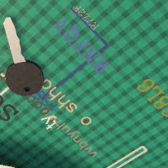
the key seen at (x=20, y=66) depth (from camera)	23 centimeters
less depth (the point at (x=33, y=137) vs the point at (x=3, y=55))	the point at (x=3, y=55)
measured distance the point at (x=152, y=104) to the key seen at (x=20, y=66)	9 centimeters
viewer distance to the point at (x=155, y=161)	28 centimeters
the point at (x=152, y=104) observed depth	25 centimeters
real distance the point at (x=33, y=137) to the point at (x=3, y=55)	7 centimeters
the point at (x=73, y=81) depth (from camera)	24 centimeters
